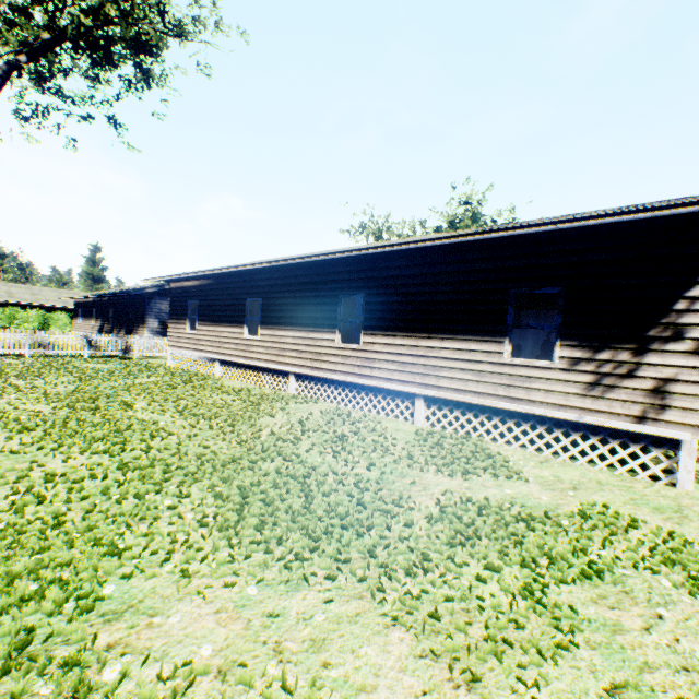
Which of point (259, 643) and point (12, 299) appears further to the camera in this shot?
point (12, 299)

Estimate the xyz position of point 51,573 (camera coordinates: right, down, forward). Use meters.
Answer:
(-2.44, 1.84, 2.86)

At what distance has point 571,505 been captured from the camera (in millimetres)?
4934

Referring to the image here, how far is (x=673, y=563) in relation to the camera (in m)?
3.55

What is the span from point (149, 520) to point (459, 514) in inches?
140

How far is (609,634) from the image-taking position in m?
2.68

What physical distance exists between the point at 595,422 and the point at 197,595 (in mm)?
6912

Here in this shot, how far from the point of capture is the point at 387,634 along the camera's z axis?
8.42 feet

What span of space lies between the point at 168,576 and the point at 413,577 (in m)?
2.14

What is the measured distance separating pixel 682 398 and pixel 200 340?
16473mm

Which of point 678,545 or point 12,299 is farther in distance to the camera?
point 12,299

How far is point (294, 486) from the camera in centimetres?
495

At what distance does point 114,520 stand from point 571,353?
7.76 m

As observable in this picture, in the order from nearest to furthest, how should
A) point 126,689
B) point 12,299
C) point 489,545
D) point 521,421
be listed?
point 126,689, point 489,545, point 521,421, point 12,299

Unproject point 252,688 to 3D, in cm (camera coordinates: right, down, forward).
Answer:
(-58, 205, 212)

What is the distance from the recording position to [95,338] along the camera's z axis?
780 inches

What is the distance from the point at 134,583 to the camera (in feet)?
9.51

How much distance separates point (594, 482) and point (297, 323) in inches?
358

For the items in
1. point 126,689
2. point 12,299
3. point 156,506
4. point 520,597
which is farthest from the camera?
point 12,299

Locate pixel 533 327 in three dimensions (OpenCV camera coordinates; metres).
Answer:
(3.87, -0.47, 7.35)

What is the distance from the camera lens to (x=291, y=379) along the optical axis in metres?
12.2

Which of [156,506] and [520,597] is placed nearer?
[520,597]

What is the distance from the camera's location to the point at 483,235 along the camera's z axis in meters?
6.81
